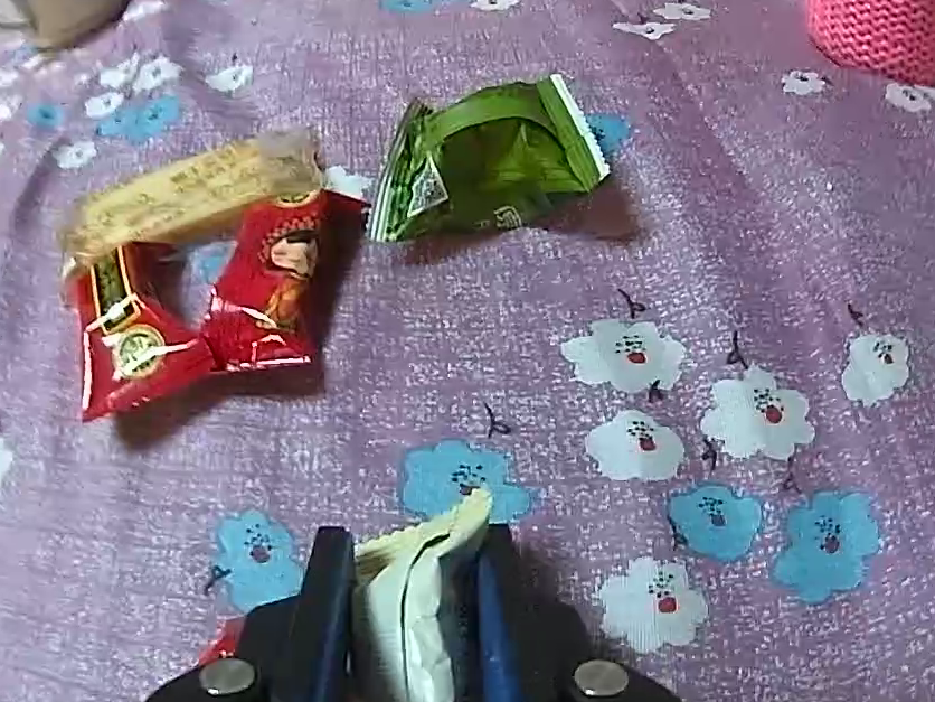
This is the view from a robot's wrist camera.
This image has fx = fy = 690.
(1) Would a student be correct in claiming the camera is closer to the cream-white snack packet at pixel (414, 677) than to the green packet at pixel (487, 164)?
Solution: yes
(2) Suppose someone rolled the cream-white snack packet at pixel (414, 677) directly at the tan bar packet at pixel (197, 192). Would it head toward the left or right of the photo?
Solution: left
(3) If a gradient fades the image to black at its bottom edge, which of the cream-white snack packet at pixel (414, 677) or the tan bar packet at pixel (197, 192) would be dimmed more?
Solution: the cream-white snack packet
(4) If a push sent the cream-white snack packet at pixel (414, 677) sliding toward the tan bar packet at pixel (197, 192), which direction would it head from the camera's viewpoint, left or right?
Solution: left
